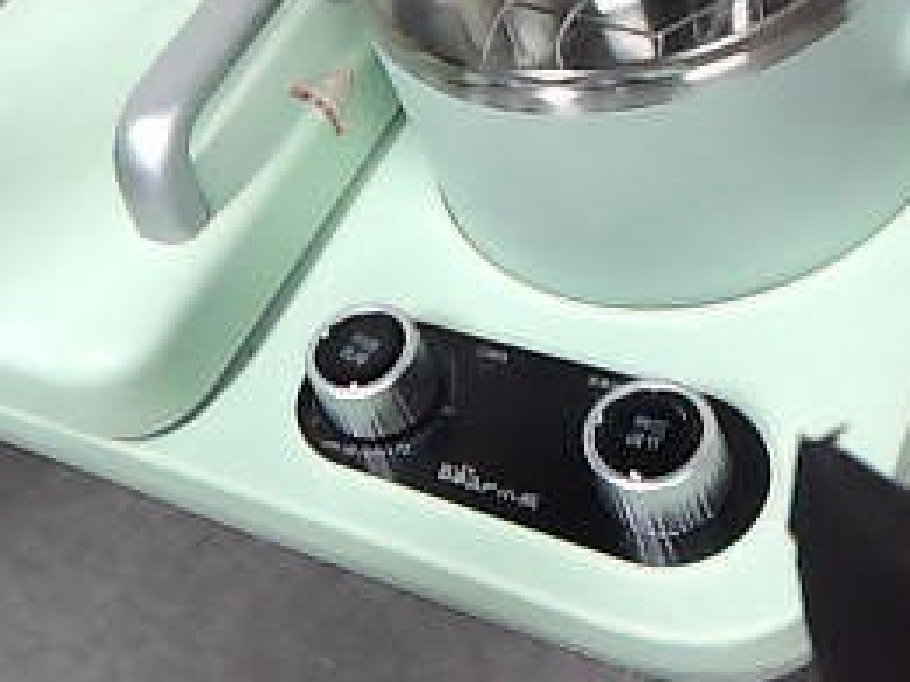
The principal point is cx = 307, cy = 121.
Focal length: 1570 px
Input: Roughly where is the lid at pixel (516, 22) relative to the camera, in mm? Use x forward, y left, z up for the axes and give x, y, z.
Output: [452, -60, 28]
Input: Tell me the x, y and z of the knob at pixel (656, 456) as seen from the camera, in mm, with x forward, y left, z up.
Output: [384, -85, -82]
